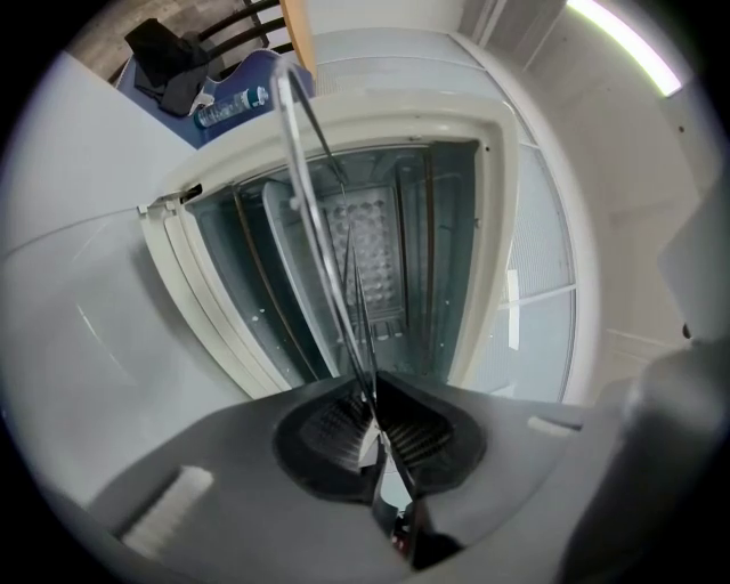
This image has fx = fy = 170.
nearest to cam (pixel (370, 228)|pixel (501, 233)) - pixel (501, 233)
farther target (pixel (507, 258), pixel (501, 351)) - pixel (501, 351)
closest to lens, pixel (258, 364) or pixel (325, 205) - pixel (258, 364)
